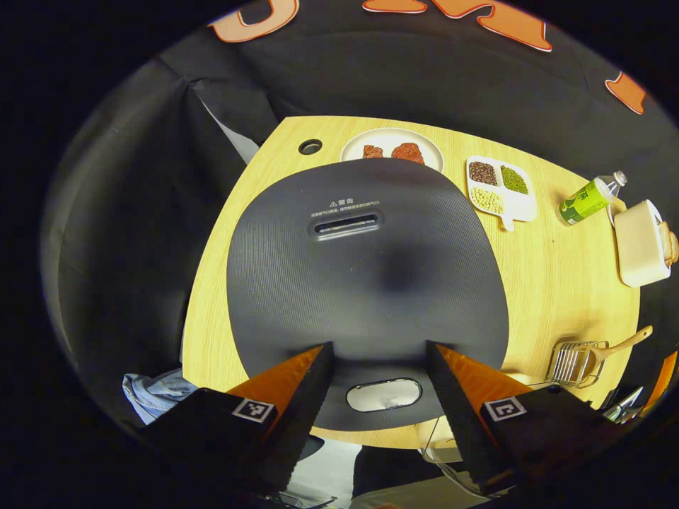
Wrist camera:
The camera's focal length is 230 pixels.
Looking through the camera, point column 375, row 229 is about 155 millimeters away.
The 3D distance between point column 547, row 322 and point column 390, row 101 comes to 661 millimeters.
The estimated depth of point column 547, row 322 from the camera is 254 millimeters.
